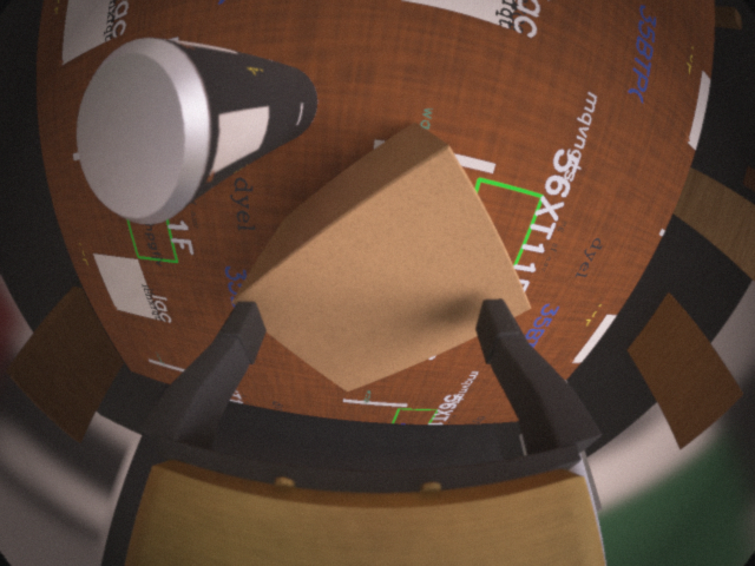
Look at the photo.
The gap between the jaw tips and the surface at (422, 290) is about 0.025 metres.
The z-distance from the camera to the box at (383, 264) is 0.109 metres.
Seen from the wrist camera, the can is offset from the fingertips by 0.038 metres to the left.
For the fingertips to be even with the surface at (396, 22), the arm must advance 0.105 metres.
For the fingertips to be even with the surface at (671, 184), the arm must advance 0.106 metres.
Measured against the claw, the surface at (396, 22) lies right.
